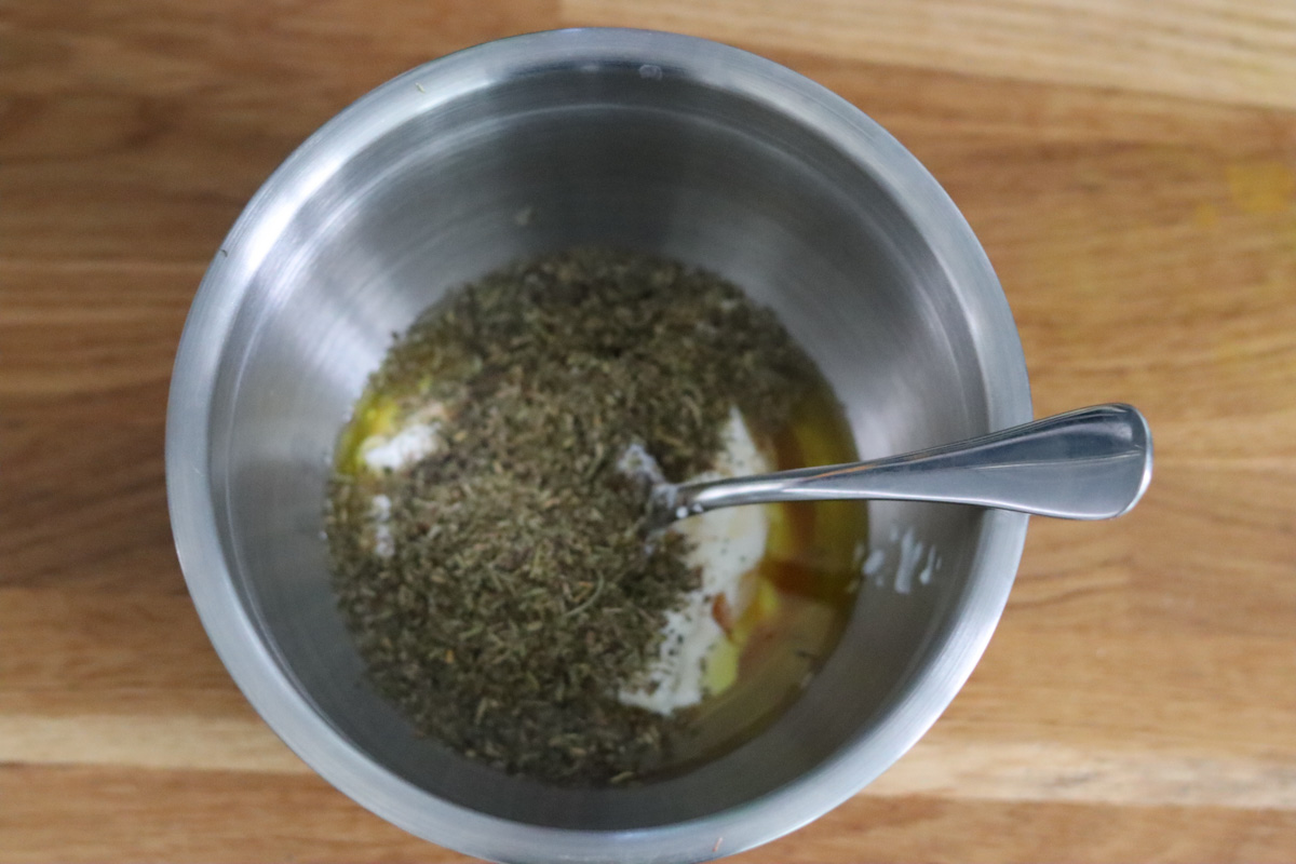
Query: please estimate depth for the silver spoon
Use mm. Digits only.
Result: 210
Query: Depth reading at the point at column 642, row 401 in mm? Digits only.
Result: 277
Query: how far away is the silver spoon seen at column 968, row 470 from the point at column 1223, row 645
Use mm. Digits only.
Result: 108
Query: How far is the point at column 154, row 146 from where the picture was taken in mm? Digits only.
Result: 274
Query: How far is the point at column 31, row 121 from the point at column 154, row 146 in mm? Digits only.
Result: 30
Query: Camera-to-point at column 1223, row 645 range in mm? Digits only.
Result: 270
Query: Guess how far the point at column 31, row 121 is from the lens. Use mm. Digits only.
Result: 274
